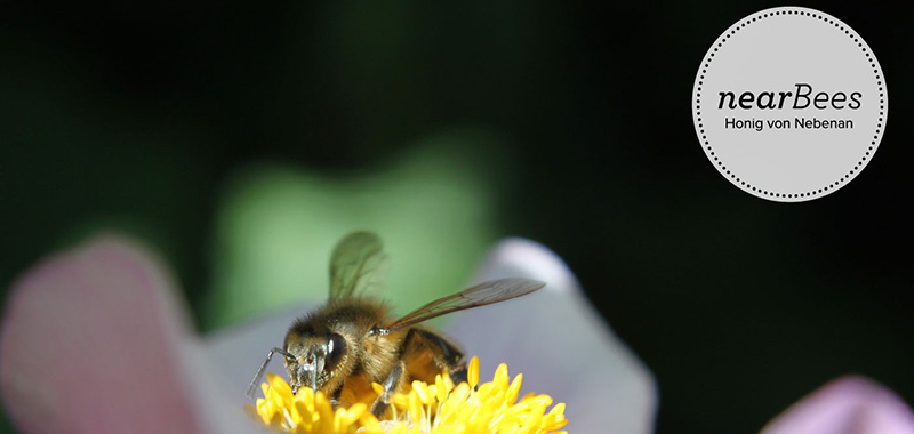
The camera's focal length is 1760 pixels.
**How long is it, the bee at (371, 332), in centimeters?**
1.6

